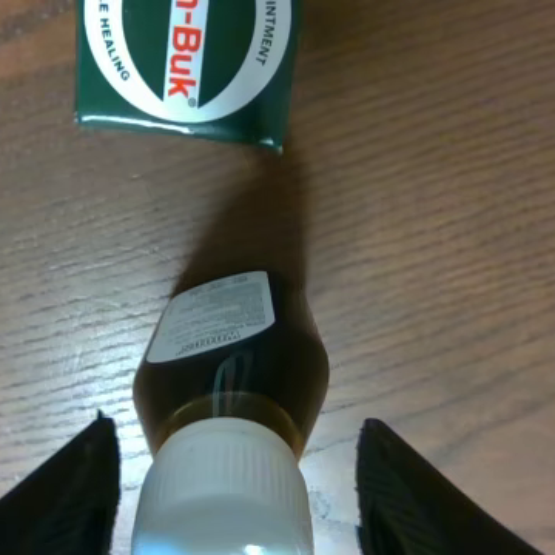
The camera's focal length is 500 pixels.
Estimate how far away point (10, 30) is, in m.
0.160
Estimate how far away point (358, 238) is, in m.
0.177
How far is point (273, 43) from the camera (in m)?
0.135
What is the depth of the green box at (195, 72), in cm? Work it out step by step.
Real span ≈ 6.0 cm
Opposite edges: (78, 71), (292, 74)
Apparent span = √((292 - 78)² + (74 - 71)²) = 214 px
Depth = focal length · real span / apparent span = 500 · 6.0 / 214 = 14.0 cm
